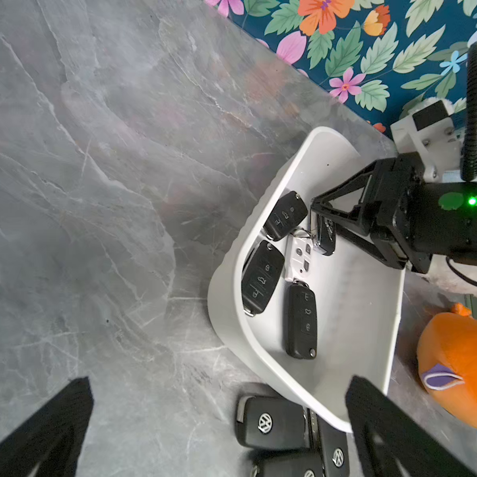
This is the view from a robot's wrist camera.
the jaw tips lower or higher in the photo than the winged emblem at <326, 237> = Lower.
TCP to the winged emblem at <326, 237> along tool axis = 20.1cm.
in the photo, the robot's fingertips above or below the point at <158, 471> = Above.
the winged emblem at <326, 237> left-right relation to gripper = Right.
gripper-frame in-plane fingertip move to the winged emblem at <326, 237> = Right 11.2cm; down 4.2cm.
